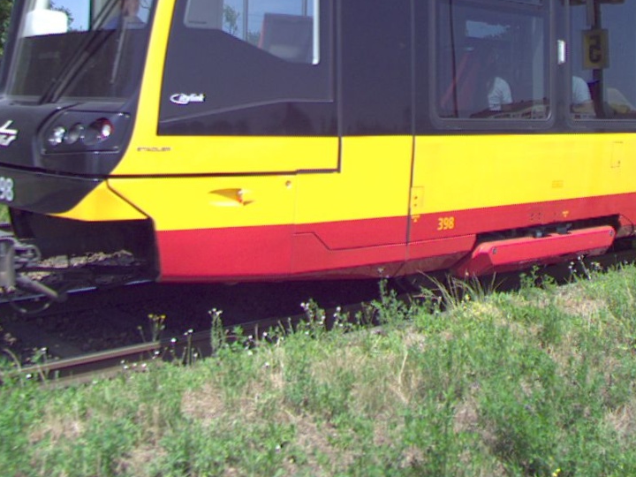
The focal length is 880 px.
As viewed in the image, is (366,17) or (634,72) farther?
(634,72)

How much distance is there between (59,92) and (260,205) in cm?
131

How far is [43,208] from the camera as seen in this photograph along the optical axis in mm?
4533

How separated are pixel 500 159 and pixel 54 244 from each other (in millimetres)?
3206

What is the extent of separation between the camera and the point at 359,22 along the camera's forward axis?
5.45m

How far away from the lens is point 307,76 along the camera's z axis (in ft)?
17.0

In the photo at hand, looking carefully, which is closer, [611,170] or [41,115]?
[41,115]

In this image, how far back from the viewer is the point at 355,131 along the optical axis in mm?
5485

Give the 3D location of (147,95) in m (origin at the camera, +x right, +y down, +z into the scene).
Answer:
(-0.94, -0.74, 4.69)

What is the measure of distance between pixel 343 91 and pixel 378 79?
9.6 inches

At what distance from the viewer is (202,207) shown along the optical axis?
16.3 feet

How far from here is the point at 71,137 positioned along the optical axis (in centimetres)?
452

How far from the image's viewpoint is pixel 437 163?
597cm

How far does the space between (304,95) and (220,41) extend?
626mm

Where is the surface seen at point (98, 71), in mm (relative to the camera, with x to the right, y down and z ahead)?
(-1181, -857, 4588)

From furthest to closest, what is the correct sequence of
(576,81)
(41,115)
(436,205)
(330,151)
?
1. (576,81)
2. (436,205)
3. (330,151)
4. (41,115)

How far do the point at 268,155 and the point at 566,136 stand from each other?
2.98m

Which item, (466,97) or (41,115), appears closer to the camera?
(41,115)

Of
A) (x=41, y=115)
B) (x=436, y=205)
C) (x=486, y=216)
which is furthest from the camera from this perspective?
(x=486, y=216)

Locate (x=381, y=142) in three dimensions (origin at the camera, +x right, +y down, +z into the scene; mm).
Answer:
(399, -588, 5607)

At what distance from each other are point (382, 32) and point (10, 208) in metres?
2.48

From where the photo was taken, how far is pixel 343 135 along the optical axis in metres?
5.42

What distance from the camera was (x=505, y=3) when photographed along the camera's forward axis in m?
6.36
